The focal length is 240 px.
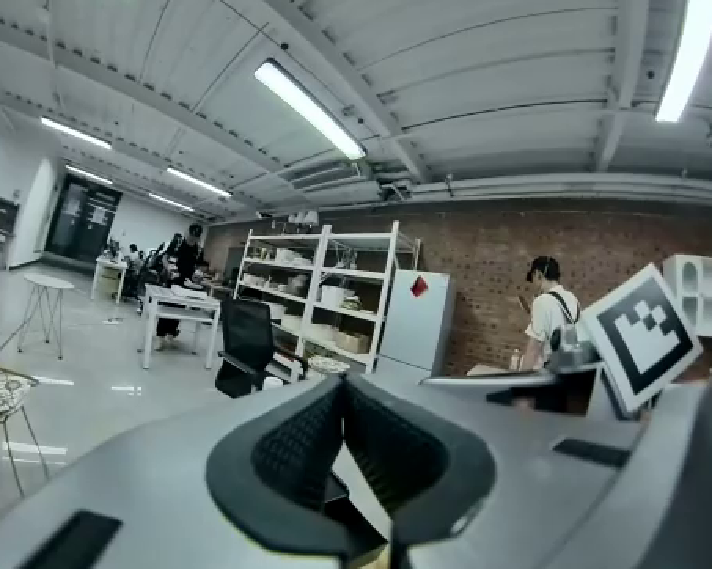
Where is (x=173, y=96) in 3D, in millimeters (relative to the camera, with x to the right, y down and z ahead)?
(-2032, -2086, 1724)

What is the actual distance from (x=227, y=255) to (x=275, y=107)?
3.656m

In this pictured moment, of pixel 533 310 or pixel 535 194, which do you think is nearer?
pixel 533 310

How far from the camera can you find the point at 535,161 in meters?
2.031

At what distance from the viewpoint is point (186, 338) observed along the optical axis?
2956mm

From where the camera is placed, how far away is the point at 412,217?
116.03 inches

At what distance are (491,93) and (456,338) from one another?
2323 millimetres

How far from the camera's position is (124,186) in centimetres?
351.0

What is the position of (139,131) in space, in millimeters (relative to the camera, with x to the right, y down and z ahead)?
(-3280, -2273, 2301)

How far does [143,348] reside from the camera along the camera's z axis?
7.099 feet

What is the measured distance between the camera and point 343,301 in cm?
262.9

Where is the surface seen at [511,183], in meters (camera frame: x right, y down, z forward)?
(1.543, -0.953, 1.993)

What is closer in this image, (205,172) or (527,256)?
(527,256)

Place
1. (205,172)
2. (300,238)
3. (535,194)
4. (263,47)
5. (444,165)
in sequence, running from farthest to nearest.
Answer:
(205,172) > (300,238) > (444,165) > (535,194) > (263,47)

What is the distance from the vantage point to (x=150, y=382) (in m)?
1.630

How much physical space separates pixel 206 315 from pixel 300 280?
4.184ft

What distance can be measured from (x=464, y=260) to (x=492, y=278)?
0.369 m

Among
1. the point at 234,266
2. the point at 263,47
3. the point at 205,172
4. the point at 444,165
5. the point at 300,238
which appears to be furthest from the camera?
the point at 234,266

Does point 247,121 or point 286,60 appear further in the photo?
point 247,121

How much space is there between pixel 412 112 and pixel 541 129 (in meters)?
1.216

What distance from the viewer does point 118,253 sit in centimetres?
335.7

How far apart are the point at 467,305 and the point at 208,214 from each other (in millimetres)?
5288

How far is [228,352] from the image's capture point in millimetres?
1393
